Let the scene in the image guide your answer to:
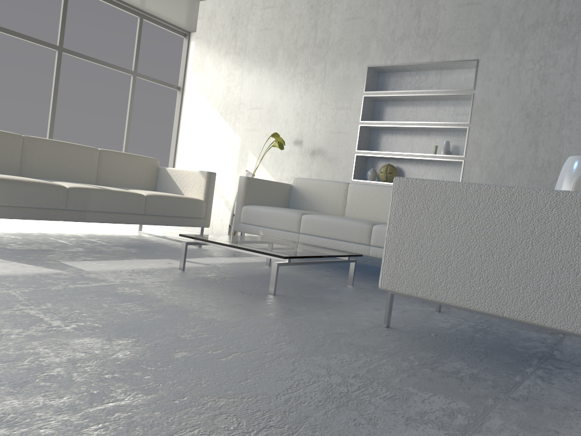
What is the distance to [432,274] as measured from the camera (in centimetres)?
182

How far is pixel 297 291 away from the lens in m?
2.53

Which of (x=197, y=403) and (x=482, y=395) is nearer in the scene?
(x=197, y=403)

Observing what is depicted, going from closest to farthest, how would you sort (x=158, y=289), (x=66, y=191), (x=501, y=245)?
(x=501, y=245) → (x=158, y=289) → (x=66, y=191)

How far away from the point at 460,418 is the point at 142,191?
116 inches

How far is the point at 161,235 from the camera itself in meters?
4.41

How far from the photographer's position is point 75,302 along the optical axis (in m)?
1.77

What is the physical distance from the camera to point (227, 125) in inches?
206

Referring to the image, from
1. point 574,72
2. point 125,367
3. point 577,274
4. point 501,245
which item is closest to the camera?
point 125,367

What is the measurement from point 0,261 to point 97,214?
904mm

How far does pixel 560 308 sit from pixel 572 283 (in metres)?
0.09

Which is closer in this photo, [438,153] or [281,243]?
[281,243]

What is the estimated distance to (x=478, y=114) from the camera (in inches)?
147

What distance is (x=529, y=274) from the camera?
163 cm

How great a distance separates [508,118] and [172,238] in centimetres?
273

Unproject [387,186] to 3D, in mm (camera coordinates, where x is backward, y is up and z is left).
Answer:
(-3889, 243, -752)

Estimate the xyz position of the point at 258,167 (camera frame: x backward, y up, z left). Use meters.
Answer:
(-4.96, 0.50, 0.32)

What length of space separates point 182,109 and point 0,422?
6.22 m

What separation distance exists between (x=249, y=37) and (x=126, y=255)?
3009mm

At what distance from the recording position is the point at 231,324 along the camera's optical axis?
1.74 meters

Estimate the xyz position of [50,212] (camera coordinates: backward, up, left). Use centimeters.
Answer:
(-293, 3, 140)

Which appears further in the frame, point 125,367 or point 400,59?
point 400,59

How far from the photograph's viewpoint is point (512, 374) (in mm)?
1574
